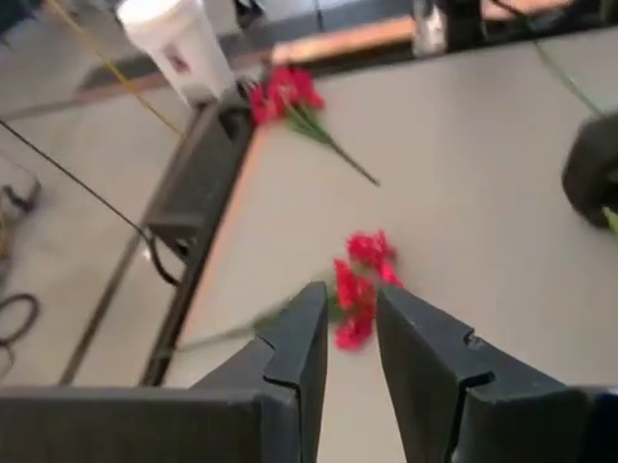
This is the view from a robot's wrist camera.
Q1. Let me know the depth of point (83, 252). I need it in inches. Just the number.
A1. 83.9

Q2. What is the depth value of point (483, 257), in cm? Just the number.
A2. 45.2

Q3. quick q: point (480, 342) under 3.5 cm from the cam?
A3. No

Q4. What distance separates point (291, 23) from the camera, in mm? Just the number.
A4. 2900

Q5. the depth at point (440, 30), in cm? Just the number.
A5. 69.6

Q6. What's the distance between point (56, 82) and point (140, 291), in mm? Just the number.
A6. 2901

